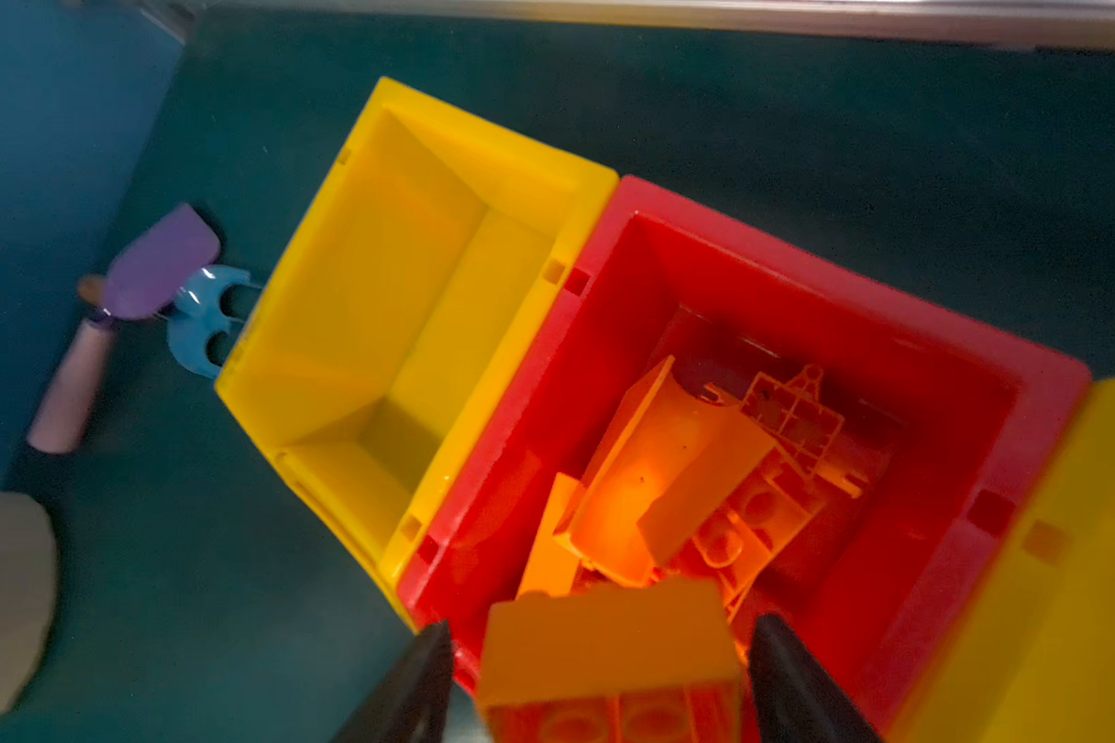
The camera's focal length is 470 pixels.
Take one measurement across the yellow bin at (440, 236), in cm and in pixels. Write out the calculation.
Real span ≈ 17.1 cm
Edges: (310, 506), (491, 124)
Apparent span = sqrt((491 - 310)^2 + (506 - 124)^2) = 423 px
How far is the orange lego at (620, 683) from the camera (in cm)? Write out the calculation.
Real span ≈ 4.8 cm
Edges: (476, 697), (741, 672)
Apparent span = sqrt((741 - 476)^2 + (697 - 672)^2) = 266 px
Distance from the camera = focal length * real span / apparent span = 470 * 4.8 / 266 = 8.5 cm
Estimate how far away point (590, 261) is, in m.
0.152
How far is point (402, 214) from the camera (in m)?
0.234
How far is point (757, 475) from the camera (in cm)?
15.6
